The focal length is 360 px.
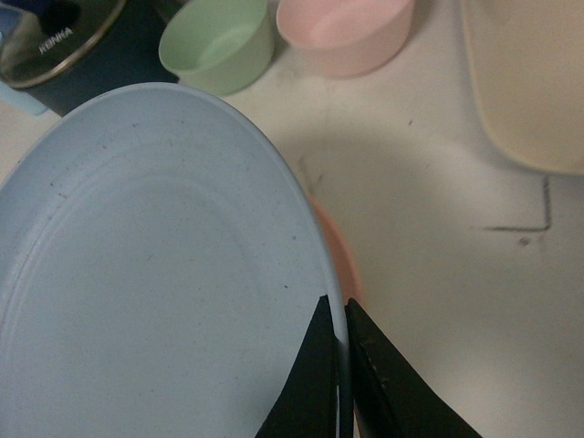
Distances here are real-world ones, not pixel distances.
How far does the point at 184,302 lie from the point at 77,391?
0.072 meters

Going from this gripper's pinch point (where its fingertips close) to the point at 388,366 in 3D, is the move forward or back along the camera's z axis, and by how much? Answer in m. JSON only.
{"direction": "back", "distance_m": 0.028}

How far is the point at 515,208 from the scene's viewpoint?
20.8 cm

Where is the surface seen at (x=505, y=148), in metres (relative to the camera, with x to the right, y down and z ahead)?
(0.119, -0.042, 0.202)

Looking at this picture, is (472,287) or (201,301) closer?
(201,301)

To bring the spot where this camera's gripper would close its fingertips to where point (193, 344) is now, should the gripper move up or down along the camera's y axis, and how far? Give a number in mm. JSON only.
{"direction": "down", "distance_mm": 22}

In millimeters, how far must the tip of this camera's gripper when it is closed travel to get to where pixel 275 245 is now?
30

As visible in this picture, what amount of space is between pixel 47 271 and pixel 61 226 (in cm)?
2.4

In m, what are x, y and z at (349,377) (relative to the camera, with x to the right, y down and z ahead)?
(0.013, 0.034, 0.080)

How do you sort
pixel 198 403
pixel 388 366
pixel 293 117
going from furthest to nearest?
1. pixel 293 117
2. pixel 198 403
3. pixel 388 366

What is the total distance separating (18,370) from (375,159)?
0.797 ft

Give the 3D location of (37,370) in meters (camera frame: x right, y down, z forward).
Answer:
(-0.122, 0.071, 0.173)

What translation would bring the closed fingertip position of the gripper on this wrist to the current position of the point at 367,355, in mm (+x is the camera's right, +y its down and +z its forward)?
(8, 5, -25)

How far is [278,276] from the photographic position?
0.396 feet

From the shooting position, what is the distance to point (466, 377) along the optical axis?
7.21 inches

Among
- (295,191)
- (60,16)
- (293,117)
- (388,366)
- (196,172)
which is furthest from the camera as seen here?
(60,16)

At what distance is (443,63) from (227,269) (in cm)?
24.1

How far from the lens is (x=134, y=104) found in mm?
157

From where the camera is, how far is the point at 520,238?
0.200 m

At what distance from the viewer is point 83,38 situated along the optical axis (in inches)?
12.75

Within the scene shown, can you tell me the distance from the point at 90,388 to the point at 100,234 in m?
0.069

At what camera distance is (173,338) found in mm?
138

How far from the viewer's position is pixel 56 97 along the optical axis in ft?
1.104

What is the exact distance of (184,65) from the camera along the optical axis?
0.369m

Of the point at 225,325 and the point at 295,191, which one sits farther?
the point at 225,325

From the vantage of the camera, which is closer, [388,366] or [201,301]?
[388,366]

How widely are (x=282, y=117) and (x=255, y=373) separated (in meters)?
0.241
